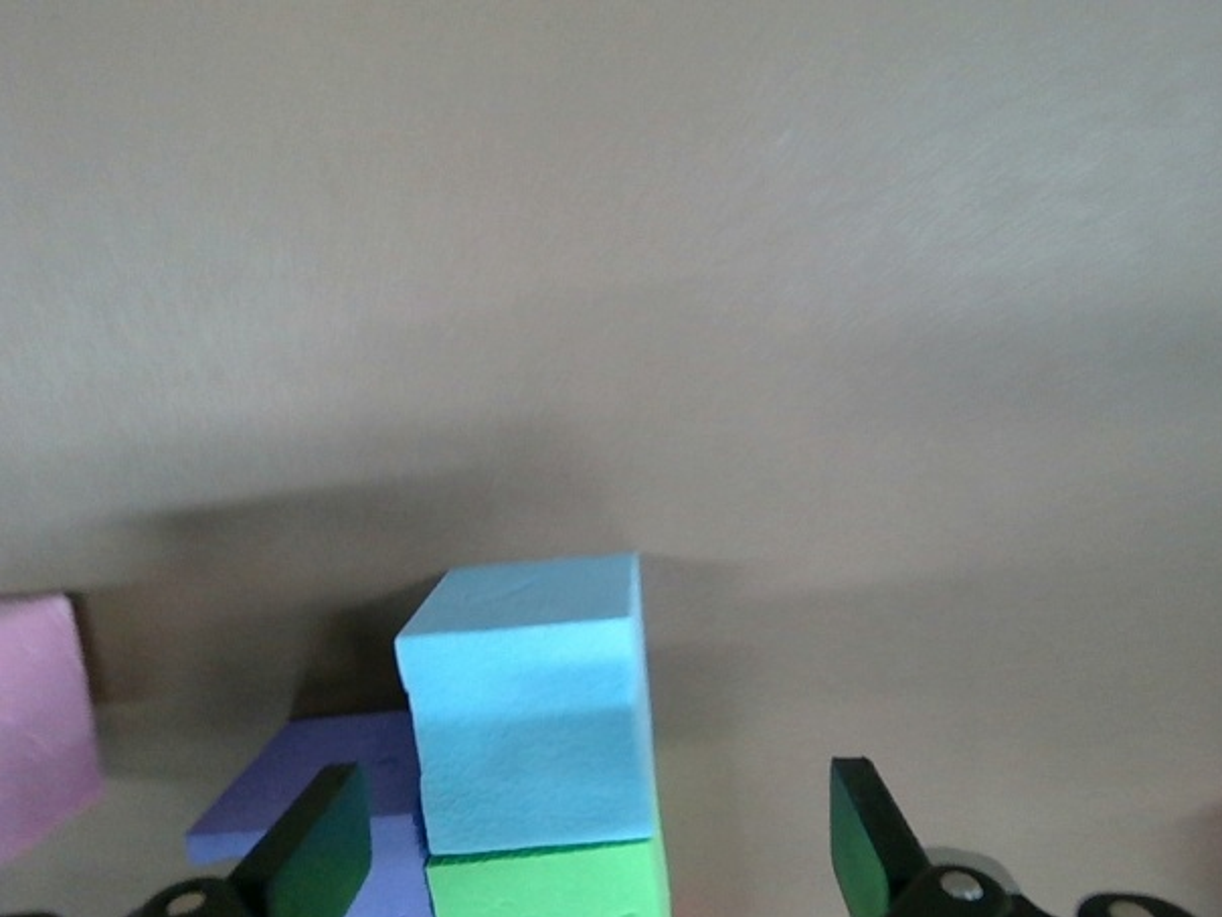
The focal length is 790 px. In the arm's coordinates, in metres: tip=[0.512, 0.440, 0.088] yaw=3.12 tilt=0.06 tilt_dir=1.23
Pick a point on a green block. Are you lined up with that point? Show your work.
Green block: at (569, 909)
Spot straight below the gripper: (608, 715)
Gap right in the picture ≈ -0.012 m
Gap up in the picture ≈ -0.054 m
Picture right, in the arm's axes = (cos(yaw), sin(yaw)) = (cos(3.12), sin(3.12)) = (-1.000, 0.022)
Picture up, in the arm's axes = (-sin(yaw), cos(yaw)) = (-0.022, -1.000)
Move = gap right · picture right + gap up · picture up = -0.012 · (-1.000, 0.022) + (-0.054) · (-0.022, -1.000) = (0.013, 0.054) m
New position = tip + move = (0.512, 0.440) + (0.013, 0.054) = (0.525, 0.494) m
Distance to move = √(0.013² + 0.054²) = 0.056 m
Lined up (within 0.02 m)? 0.056 ≥ 0.02, so no
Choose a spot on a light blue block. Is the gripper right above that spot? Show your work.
Light blue block: at (522, 673)
Spot straight below the gripper: (608, 715)
Gap right in the picture ≈ -0.020 m
Gap up in the picture ≈ 0.012 m
Picture right, in the arm's axes = (cos(yaw), sin(yaw)) = (cos(3.12), sin(3.12)) = (-1.000, 0.022)
Picture up, in the arm's axes = (-sin(yaw), cos(yaw)) = (-0.022, -1.000)
Move = gap right · picture right + gap up · picture up = -0.020 · (-1.000, 0.022) + 0.012 · (-0.022, -1.000) = (0.020, -0.012) m
New position = tip + move = (0.512, 0.440) + (0.020, -0.012) = (0.532, 0.428) m
Distance to move = √(0.020² + (-0.012)²) = 0.023 m
Lined up (within 0.02 m)? 0.023 ≥ 0.02, so no
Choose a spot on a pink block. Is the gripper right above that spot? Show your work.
Pink block: at (51, 780)
Spot straight below the gripper: (608, 715)
Gap right in the picture ≈ -0.174 m
Gap up in the picture ≈ -0.040 m
Picture right, in the arm's axes = (cos(yaw), sin(yaw)) = (cos(3.12), sin(3.12)) = (-1.000, 0.022)
Picture up, in the arm's axes = (-sin(yaw), cos(yaw)) = (-0.022, -1.000)
Move = gap right · picture right + gap up · picture up = -0.174 · (-1.000, 0.022) + (-0.040) · (-0.022, -1.000) = (0.175, 0.036) m
New position = tip + move = (0.512, 0.440) + (0.175, 0.036) = (0.687, 0.476) m
Distance to move = √(0.175² + 0.036²) = 0.179 m
Lined up (within 0.02 m)? 0.179 ≥ 0.02, so no
